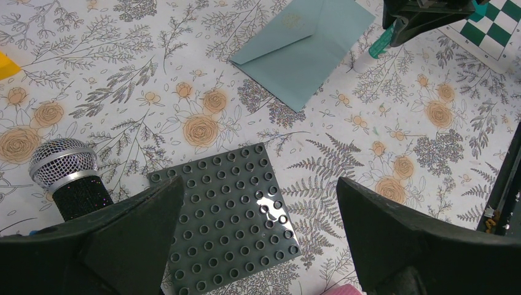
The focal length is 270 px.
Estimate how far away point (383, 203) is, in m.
0.101
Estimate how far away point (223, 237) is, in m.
0.263
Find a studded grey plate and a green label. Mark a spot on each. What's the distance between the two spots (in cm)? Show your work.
Studded grey plate: pixel (234, 239), depth ~ 26.4 cm
Green label: pixel (376, 48), depth ~ 32.2 cm
Offset across the image ~ 27.2 cm
Depth offset = 32.2 - 26.4 = 5.8 cm
Straight-line distance = sqrt(offset across the image**2 + depth offset**2) = sqrt(27.2**2 + 5.8**2) = 27.8 cm
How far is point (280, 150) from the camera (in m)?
0.312
